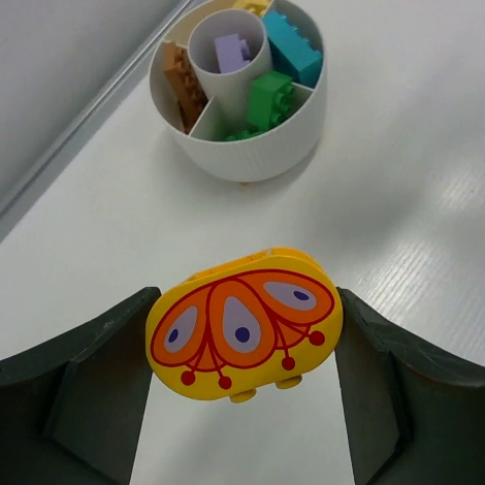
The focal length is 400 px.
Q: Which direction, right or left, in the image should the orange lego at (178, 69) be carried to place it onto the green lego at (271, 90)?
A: right
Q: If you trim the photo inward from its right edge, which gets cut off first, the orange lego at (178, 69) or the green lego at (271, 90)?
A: the green lego
